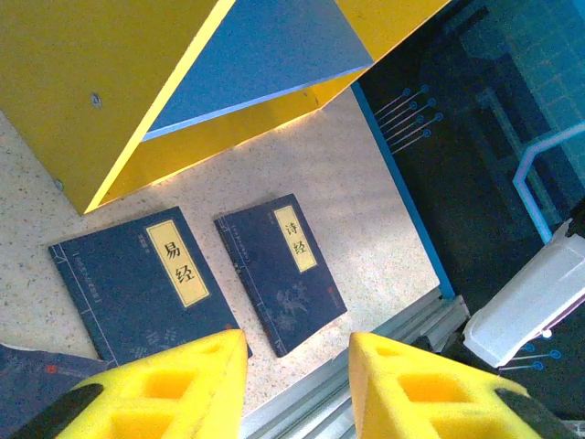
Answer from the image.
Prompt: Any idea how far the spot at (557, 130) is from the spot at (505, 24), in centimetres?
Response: 22.9 centimetres

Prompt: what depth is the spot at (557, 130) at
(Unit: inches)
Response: 25.4 inches

